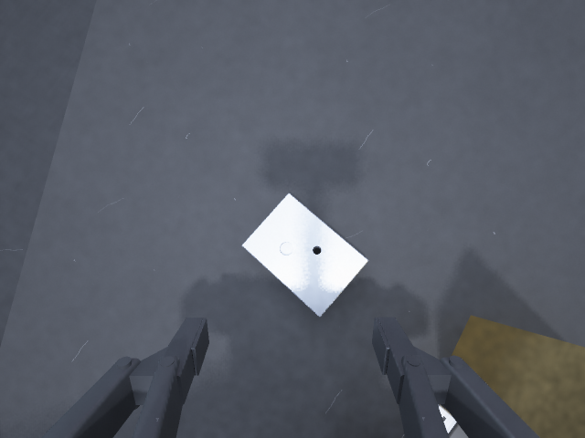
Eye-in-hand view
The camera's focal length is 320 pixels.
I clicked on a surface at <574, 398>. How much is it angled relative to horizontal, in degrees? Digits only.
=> 90
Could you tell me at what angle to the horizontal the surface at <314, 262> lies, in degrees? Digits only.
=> 0
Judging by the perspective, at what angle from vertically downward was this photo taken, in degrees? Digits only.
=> 11
